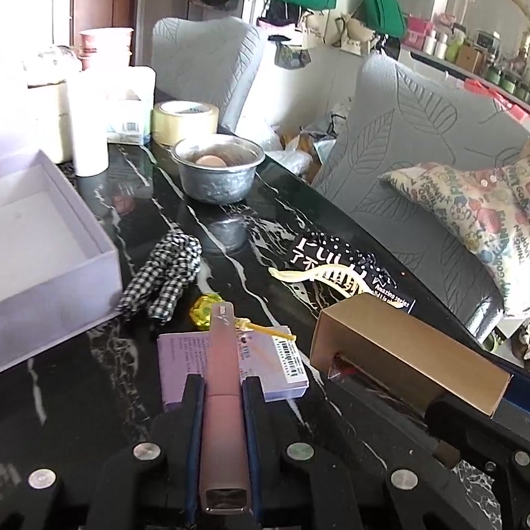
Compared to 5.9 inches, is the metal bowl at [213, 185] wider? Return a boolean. False
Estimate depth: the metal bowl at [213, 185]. 32.8 centimeters
